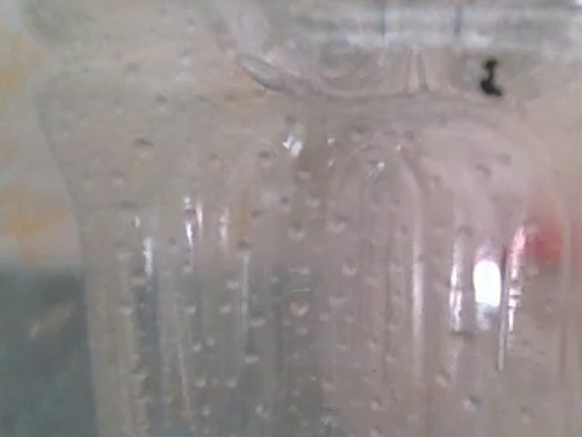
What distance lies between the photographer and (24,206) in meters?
0.533

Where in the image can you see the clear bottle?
[419, 284]

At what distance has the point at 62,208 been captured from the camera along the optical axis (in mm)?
537

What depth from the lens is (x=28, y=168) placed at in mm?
512

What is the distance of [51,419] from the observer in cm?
46.1
